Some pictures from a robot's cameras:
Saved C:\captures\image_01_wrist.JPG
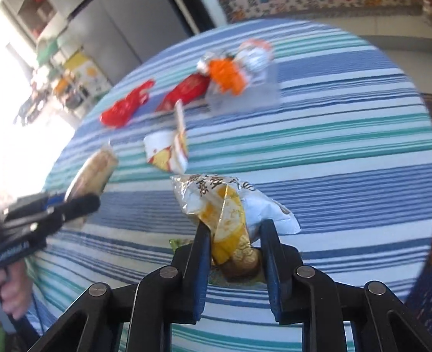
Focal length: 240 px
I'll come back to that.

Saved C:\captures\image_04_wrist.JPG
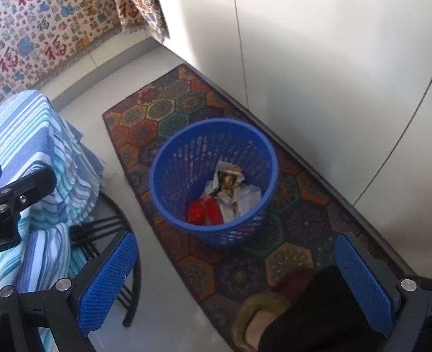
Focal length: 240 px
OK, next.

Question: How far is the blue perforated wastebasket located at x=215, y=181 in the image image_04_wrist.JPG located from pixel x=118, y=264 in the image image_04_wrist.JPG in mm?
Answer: 536

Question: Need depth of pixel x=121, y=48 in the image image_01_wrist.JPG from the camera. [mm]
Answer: 1231

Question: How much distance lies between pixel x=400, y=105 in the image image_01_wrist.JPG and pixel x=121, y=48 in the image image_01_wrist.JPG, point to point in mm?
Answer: 1484

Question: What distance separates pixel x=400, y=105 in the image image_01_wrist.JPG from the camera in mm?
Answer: 194

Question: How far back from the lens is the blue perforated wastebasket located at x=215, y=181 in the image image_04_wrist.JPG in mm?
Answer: 625

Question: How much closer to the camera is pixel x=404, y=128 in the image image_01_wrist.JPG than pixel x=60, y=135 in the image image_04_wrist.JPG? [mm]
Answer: 225

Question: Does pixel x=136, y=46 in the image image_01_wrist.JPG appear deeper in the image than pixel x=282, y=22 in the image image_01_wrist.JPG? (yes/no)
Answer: yes

